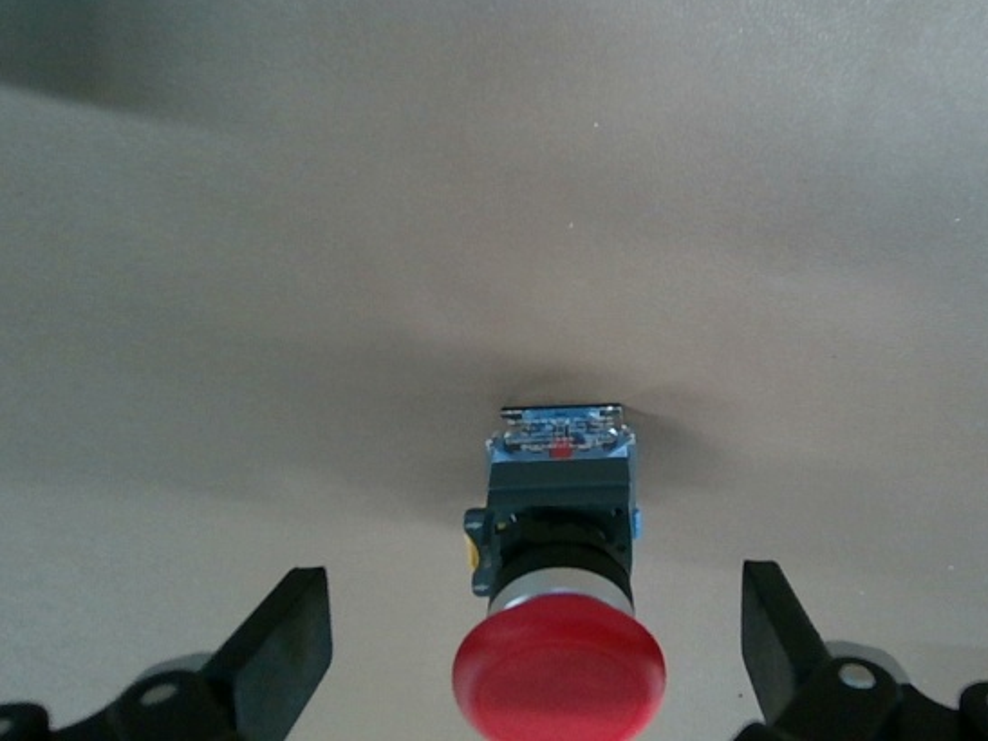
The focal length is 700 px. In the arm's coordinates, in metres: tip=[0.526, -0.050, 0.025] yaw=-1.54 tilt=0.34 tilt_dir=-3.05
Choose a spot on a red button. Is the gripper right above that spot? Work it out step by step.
Red button: pixel (559, 665)
Going straight down, the gripper lands at: (543, 481)
Gap right in the image ≈ 0.006 m
Gap up in the image ≈ 0.018 m, ignoring height (the point only appears below the landing spot because of the viewpoint)
Image right, in the arm's axes = (cos(yaw), sin(yaw)) = (cos(-1.54), sin(-1.54)) = (0.031, -1.000)
Image up, in the arm's axes = (-sin(yaw), cos(yaw)) = (1.000, 0.031)
Move = gap right · image right + gap up · image up = 0.006 · (0.031, -1.000) + 0.018 · (1.000, 0.031) = (0.018, -0.005) m
Target = tip + move = (0.526, -0.050) + (0.018, -0.005) = (0.544, -0.055) m
Distance to move = √(0.018² + (-0.005)²) = 0.019 m
Lined up (within 0.02 m)? 0.019 < 0.02, so yes
